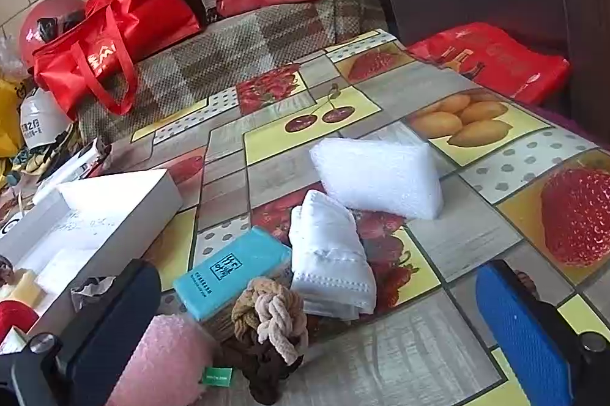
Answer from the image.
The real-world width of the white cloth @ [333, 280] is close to 1.6 inches.
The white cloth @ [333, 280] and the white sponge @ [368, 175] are 3.2 inches apart.
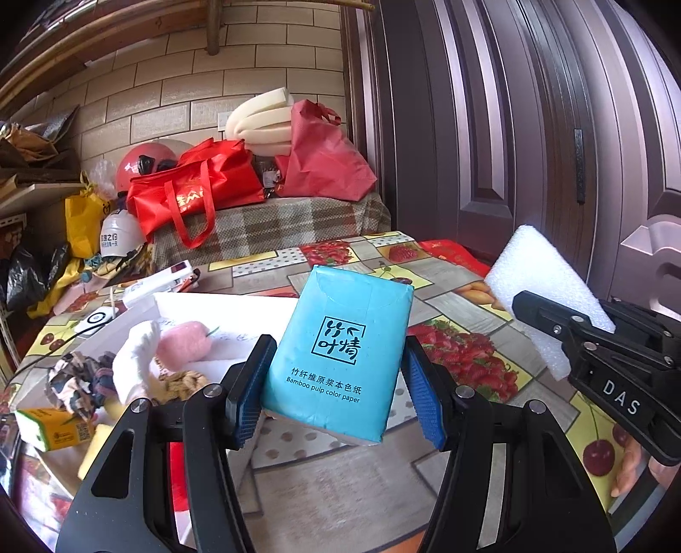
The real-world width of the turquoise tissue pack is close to 1.8 inches.
